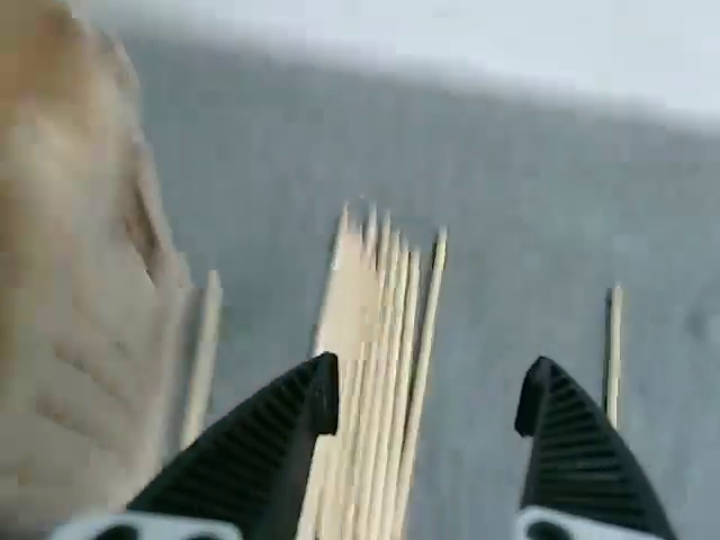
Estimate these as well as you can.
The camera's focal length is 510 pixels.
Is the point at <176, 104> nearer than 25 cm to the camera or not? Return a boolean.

False

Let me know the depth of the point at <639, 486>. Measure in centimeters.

8.1

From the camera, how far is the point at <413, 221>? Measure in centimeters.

32.7

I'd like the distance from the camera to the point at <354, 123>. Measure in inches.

14.1

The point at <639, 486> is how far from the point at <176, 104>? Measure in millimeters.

345

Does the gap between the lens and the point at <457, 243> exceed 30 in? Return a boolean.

False

